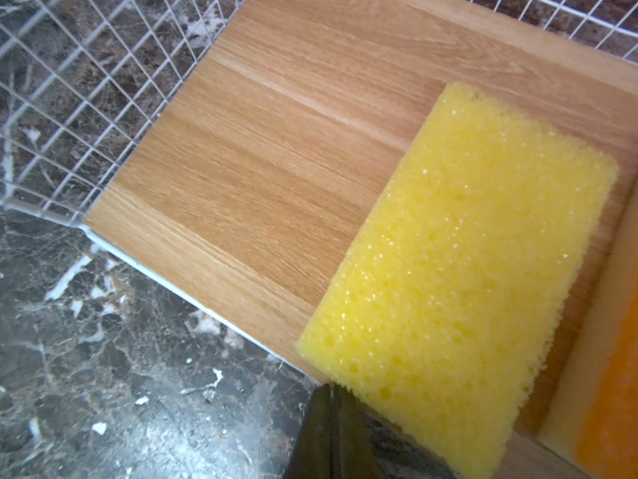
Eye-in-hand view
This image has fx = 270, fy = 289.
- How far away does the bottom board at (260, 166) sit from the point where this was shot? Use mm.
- I'd say 128 mm.
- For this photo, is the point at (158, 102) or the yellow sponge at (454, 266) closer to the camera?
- That's the yellow sponge at (454, 266).
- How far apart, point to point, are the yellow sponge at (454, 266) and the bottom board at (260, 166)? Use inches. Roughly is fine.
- Looks like 4 in.
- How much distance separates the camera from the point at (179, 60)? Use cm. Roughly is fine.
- It's about 14 cm away.
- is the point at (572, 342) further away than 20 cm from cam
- No.
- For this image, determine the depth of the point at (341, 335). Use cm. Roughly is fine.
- Looks like 9 cm.
